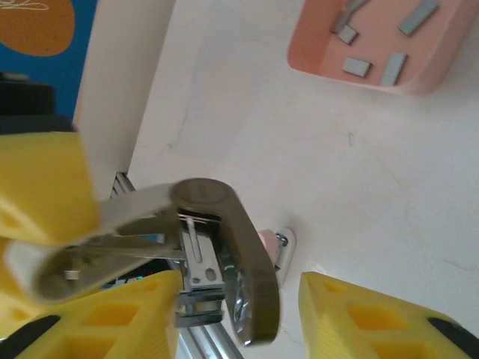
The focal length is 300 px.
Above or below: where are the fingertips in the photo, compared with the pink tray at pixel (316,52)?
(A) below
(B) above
A
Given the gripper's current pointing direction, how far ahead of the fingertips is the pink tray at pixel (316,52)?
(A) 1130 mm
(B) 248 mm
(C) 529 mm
B
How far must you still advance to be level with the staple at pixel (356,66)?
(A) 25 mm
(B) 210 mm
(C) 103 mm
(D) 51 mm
B
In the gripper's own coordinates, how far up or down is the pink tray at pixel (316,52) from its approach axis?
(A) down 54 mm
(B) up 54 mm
B
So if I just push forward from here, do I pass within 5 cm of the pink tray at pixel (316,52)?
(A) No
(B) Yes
A
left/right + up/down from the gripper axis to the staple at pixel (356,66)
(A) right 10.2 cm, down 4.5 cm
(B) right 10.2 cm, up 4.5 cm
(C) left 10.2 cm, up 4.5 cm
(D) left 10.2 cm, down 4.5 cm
B
